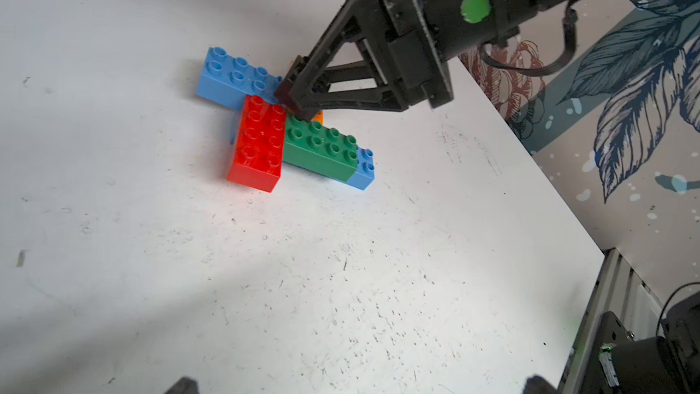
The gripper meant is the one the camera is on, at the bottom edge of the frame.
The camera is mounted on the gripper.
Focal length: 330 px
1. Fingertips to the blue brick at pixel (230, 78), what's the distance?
22.2 cm.
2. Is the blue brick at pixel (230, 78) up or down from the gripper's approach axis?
Up.
